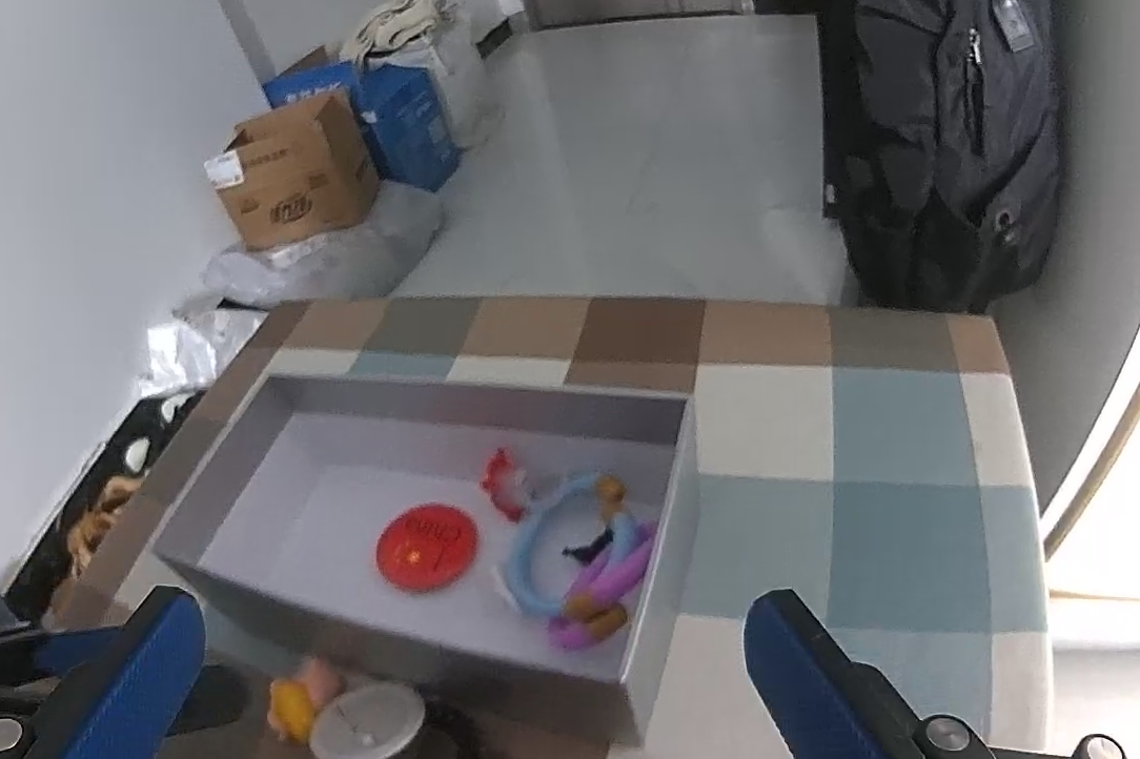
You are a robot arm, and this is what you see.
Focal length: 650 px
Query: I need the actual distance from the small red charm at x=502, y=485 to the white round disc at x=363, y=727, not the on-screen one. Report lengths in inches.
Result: ~4.1 inches
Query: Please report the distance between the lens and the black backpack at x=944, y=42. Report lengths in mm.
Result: Approximately 259 millimeters.
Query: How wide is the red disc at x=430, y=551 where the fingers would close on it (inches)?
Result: My estimate is 1.7 inches.
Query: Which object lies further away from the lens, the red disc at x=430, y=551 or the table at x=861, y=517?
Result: The red disc is further away.
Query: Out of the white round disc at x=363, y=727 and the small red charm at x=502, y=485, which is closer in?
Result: The white round disc is in front.
